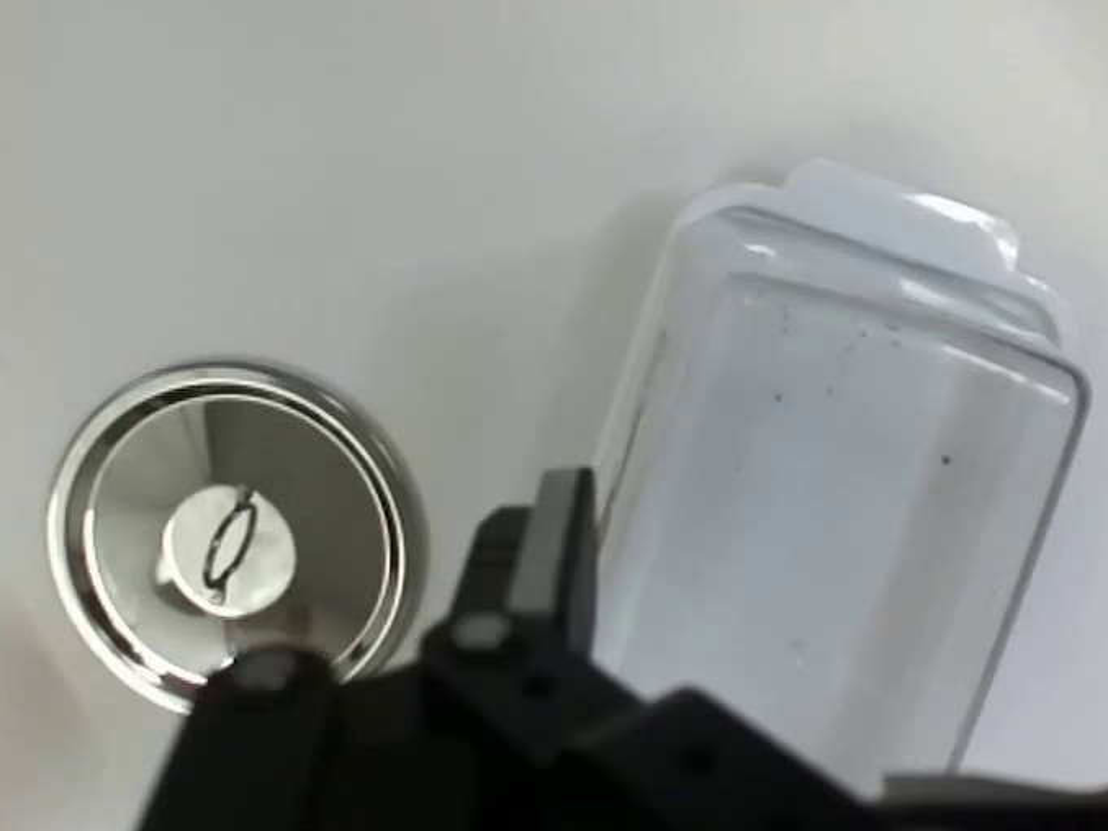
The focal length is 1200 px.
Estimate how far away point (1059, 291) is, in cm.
29.9
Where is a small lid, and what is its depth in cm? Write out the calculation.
Pixel: (229, 521)
Edges: (52, 565), (412, 492)
Size in pixels = √((412 − 52)² + (565 − 492)²) = 367 px
True size ≈ 10.1 cm
Distance from the camera = focal length × true size / size in pixels = 1200 × 10.1 / 367 = 33.0 cm
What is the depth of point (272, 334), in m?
0.31
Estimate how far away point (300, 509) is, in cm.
31.8
